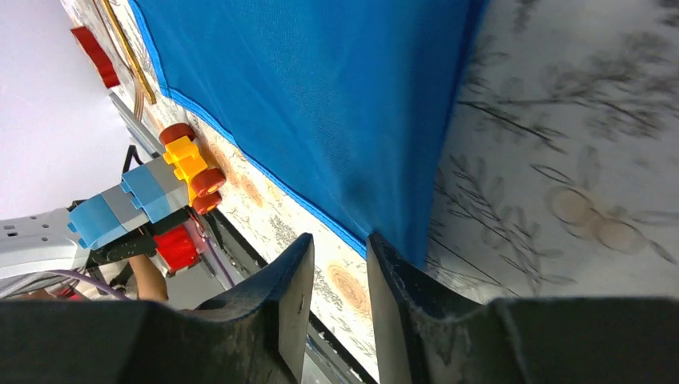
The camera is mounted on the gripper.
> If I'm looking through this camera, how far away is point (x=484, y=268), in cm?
It's 11 centimetres away.
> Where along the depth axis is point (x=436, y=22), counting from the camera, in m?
Roughly 0.07 metres from the viewpoint.
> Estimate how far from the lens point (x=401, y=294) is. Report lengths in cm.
Roughly 8 centimetres from the viewpoint.
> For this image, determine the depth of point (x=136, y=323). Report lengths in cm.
Depth: 3 centimetres.
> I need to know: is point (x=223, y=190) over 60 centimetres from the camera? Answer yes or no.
no
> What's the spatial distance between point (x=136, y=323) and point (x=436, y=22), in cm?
Close to 8 centimetres.
